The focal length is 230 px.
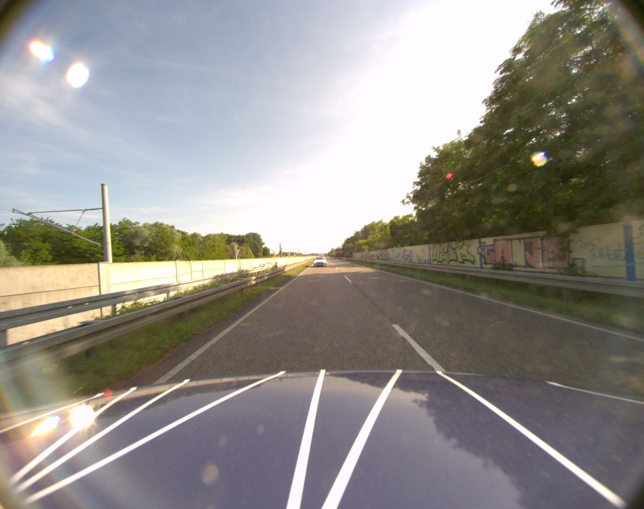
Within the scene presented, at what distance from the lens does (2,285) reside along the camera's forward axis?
7.69m

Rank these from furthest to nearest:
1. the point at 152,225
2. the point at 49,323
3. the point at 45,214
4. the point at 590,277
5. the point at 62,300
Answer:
the point at 152,225 > the point at 45,214 > the point at 62,300 > the point at 590,277 > the point at 49,323

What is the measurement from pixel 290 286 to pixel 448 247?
1108cm

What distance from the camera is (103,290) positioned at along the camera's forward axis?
1012 centimetres

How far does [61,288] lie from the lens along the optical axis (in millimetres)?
8960

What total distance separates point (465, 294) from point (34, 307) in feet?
52.4

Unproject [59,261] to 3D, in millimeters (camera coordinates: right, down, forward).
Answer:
(-57835, 898, 49481)

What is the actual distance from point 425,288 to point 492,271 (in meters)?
3.78

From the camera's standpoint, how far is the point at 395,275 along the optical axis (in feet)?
56.2

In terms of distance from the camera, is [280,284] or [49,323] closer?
[49,323]

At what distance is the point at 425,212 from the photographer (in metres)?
17.8

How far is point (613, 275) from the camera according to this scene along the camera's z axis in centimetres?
666

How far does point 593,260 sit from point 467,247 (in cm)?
635

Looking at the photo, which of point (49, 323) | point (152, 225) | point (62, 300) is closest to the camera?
point (49, 323)

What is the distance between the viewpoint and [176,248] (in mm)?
65232

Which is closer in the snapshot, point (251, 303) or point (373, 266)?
point (251, 303)

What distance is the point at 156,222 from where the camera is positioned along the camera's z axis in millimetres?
59470

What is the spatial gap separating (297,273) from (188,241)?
234ft

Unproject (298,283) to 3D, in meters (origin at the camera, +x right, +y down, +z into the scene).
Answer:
(-1.50, 1.62, 13.78)

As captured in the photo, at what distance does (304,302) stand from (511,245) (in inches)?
382

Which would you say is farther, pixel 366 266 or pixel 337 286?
pixel 366 266

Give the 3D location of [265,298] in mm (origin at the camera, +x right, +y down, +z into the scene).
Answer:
(-2345, 1685, 9227)

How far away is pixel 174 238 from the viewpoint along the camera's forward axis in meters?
62.0
